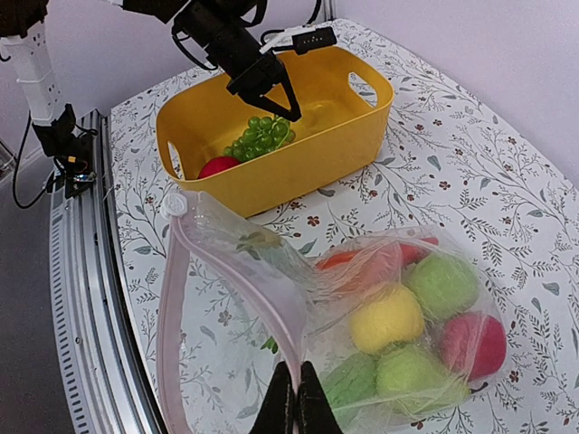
Compare the spot at pixel (473, 51) with the spot at pixel (472, 373): which one is closer to the camera?
A. the spot at pixel (472, 373)
B. the spot at pixel (473, 51)
A.
Which object, the spot at pixel (325, 75) or the spot at pixel (346, 392), has more distance to the camera?
A. the spot at pixel (325, 75)
B. the spot at pixel (346, 392)
A.
Is it more than 20 centimetres from the camera to the spot at pixel (488, 215)?
A. Yes
B. No
A.
How far does the camera sit from the spot at pixel (88, 64)?
A. 106 centimetres
B. 59 centimetres
B.
I'd like the distance from the camera to the spot at pixel (385, 197).
A. 41 centimetres
B. 23 centimetres
A.
